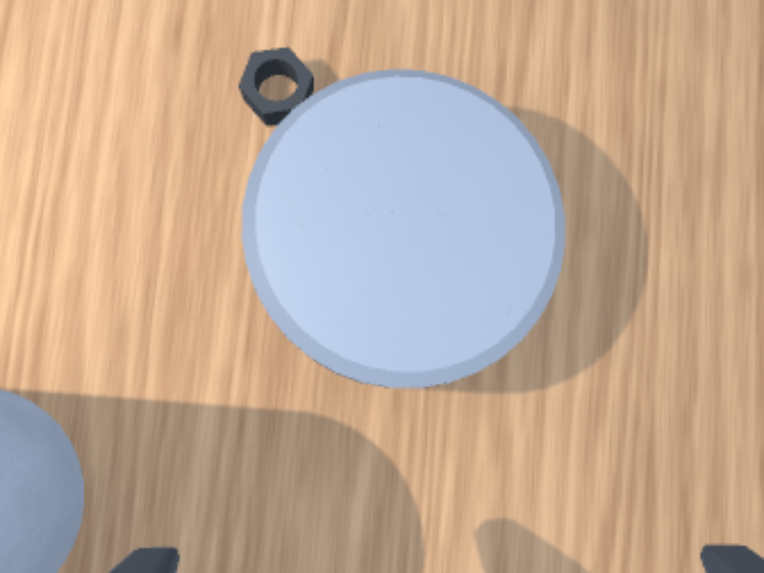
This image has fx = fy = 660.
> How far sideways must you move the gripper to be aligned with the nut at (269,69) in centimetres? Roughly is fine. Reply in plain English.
Maybe 5 centimetres left.
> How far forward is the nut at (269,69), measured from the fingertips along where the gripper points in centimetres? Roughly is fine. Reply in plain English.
Approximately 13 centimetres.
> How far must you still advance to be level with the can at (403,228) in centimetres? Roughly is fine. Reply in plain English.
7 centimetres or so.
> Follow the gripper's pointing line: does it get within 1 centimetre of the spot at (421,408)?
No.
